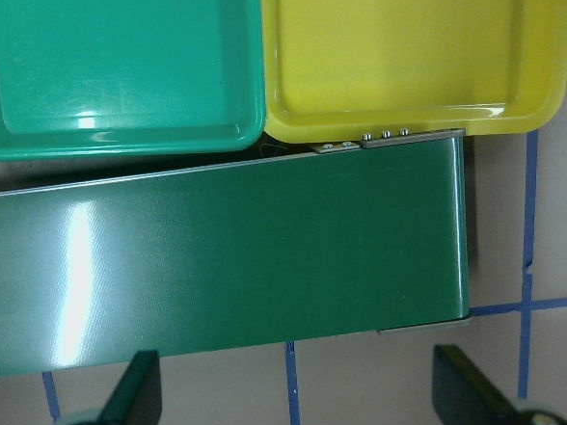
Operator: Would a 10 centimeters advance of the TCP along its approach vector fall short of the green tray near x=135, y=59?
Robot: yep
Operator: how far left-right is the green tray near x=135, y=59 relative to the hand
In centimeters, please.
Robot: It's 12.0 centimeters to the left.
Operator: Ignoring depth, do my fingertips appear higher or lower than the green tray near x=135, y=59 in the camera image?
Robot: The fingertips are lower in the camera image.
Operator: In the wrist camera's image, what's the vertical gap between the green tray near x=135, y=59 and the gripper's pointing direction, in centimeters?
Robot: Go 15.0 centimeters up.
